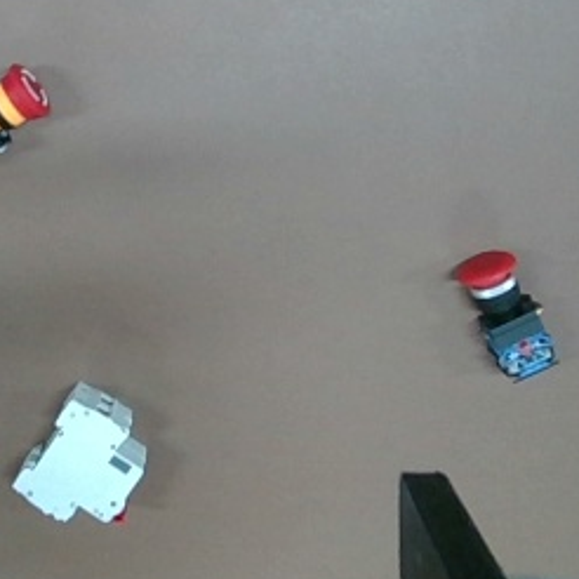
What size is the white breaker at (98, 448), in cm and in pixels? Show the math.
Physical span: about 8.3 cm
Edge pixels: (53, 517), (126, 407)
Span in the image = sqrt((126 - 53)^2 + (517 - 407)^2) = 132 px
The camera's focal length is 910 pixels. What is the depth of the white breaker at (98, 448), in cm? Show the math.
Distance = focal length * physical span / span in the image = 910 * 8.3 / 132 = 57.2 cm
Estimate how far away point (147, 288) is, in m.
0.606
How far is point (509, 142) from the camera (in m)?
0.587
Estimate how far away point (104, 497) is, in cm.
58.6
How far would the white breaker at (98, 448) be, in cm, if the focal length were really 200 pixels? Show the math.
Distance = focal length * physical span / span in the image = 200 * 8.3 / 132 = 12.6 cm
